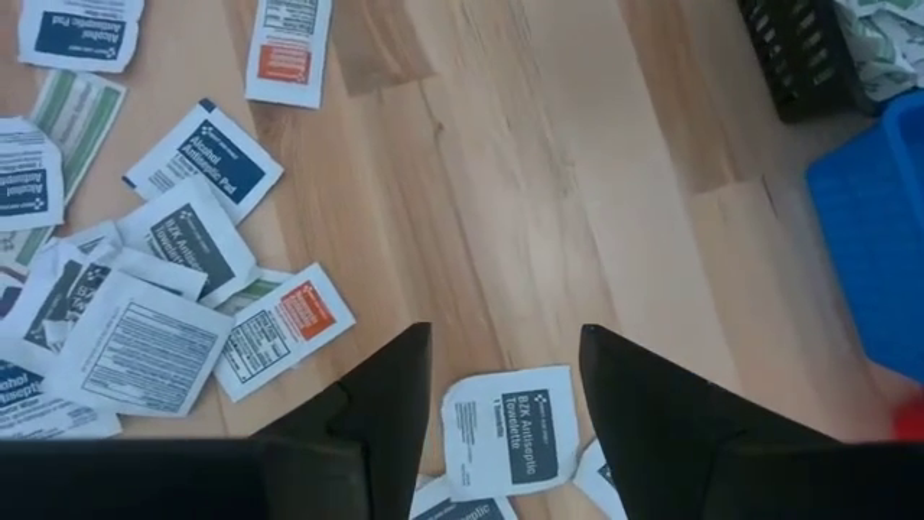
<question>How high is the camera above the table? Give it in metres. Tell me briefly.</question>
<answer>The lens's height over the table is 0.204 meters.</answer>
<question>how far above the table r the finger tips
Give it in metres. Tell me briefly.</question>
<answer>The tool tip's height over the table is 0.094 meters.</answer>
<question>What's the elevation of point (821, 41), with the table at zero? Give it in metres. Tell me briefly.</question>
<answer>Measured up from the table, point (821, 41) is at 0.045 meters.</answer>
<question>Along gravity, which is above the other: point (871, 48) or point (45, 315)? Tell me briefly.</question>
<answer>Of point (871, 48) and point (45, 315), point (871, 48) is higher.</answer>
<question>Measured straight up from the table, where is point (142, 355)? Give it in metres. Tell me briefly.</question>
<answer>Measured up from the table, point (142, 355) is at 0.015 meters.</answer>
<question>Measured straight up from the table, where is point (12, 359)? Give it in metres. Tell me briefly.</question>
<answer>Measured up from the table, point (12, 359) is at 0.017 meters.</answer>
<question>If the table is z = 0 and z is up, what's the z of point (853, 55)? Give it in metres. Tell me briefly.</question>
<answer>Relative to the table, the height of point (853, 55) is 0.055 meters.</answer>
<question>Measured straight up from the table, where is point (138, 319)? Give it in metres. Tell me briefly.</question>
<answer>Point (138, 319) is 0.016 meters above the table.</answer>
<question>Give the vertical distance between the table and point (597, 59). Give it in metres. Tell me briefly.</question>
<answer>Point (597, 59) is 0.000 meters above the table.</answer>
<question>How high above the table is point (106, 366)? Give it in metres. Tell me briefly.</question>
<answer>Measured up from the table, point (106, 366) is at 0.019 meters.</answer>
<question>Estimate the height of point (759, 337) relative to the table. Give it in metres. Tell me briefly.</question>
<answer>Point (759, 337) is 0.000 meters above the table.</answer>
